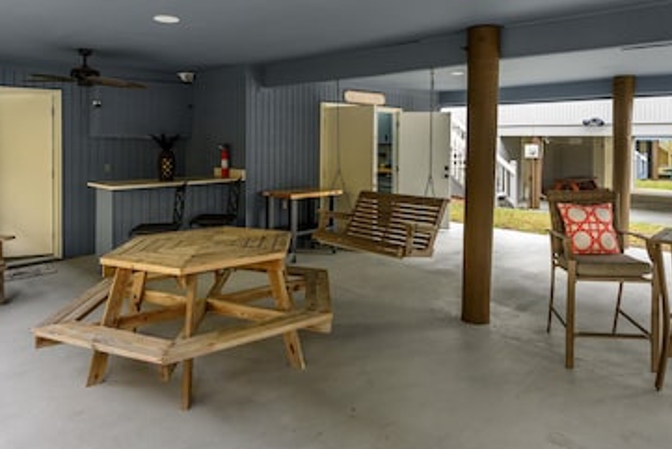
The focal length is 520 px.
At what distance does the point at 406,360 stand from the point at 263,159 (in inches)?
160

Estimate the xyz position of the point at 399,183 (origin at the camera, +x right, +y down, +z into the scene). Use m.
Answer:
(0.96, -0.64, 7.58)

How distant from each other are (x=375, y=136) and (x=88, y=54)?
366 centimetres

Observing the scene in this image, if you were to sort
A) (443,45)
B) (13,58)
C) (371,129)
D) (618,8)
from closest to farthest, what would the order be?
1. (618,8)
2. (443,45)
3. (13,58)
4. (371,129)

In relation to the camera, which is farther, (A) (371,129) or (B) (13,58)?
(A) (371,129)

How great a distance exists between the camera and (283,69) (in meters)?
6.27

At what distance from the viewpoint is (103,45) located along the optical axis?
17.3 ft

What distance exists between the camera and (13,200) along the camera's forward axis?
661 cm

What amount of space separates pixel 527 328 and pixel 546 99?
5.03 m

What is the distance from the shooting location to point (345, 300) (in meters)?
4.81

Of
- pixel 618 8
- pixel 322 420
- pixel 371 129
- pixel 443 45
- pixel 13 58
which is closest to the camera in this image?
pixel 322 420

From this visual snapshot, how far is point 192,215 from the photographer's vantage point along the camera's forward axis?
22.4 feet

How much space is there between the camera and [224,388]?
3.18m

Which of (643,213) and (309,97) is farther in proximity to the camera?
(643,213)

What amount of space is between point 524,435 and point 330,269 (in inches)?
138

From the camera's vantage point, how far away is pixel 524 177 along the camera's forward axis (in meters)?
13.3

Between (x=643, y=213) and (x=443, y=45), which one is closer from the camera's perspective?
(x=443, y=45)

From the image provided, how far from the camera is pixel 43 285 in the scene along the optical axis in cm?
545

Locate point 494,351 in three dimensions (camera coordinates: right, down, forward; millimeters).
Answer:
(1116, 860, 3668)

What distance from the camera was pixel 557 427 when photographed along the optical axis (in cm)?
270

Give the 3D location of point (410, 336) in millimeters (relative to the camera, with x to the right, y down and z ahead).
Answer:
(573, 809, 3964)

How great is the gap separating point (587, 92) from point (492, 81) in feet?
13.6

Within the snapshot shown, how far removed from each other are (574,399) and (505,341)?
884mm
